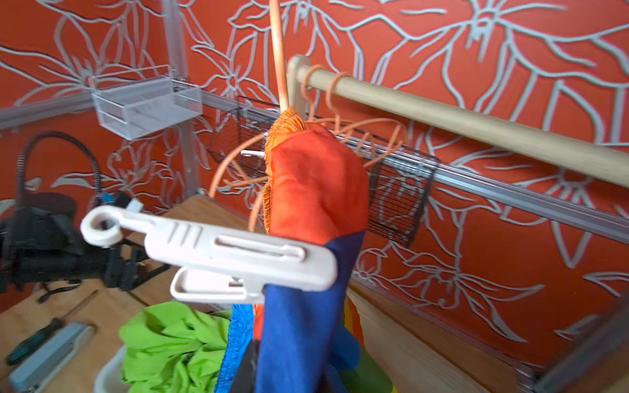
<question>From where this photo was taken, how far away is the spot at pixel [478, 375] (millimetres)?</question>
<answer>Approximately 717mm.</answer>
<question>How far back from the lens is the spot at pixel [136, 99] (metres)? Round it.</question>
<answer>Depth: 0.77m.</answer>
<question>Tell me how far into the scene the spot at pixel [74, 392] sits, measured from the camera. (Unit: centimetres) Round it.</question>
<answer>I'd estimate 52cm.</answer>
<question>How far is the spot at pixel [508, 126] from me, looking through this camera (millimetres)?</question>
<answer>Around 343mm.</answer>
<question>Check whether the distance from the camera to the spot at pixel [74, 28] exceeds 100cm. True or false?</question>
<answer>False.</answer>
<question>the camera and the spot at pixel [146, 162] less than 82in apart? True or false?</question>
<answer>True.</answer>
